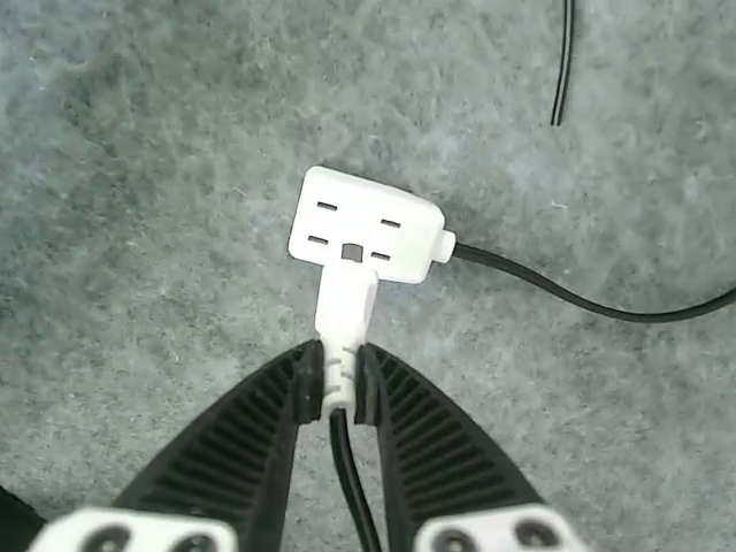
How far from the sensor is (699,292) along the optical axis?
0.207 m

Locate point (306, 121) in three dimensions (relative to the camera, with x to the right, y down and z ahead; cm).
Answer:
(-2.5, -5.4, 17.9)

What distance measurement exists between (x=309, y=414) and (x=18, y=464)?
0.183m

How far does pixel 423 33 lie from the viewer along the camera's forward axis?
6.73 inches

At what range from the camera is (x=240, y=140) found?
181 mm

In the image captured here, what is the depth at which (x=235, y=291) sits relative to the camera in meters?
0.200

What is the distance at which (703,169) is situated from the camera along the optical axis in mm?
190

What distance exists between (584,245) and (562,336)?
0.039 meters

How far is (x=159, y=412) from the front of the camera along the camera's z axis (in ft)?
0.716

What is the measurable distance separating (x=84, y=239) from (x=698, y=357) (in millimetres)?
247

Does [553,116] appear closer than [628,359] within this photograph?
Yes

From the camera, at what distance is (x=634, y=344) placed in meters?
0.214

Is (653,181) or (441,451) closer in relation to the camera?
(441,451)

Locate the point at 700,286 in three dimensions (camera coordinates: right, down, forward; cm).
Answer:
(12.7, 0.4, 20.6)

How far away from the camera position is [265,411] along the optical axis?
10.6 cm

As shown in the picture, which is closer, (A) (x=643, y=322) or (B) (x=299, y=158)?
(B) (x=299, y=158)

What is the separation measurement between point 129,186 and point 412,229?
0.102 m
